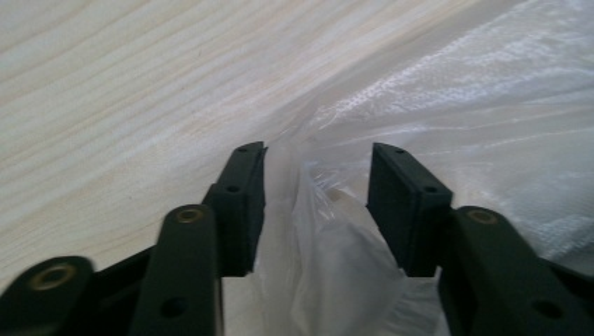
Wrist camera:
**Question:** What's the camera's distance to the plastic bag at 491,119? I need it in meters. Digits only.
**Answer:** 0.129

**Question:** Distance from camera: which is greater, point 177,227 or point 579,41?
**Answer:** point 579,41

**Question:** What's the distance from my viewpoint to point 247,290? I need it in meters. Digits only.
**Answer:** 0.128

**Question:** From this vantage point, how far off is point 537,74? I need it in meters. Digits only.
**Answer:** 0.130

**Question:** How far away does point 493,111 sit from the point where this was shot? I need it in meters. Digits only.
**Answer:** 0.129

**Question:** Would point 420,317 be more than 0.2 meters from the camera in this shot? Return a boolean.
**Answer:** false

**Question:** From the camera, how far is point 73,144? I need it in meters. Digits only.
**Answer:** 0.136

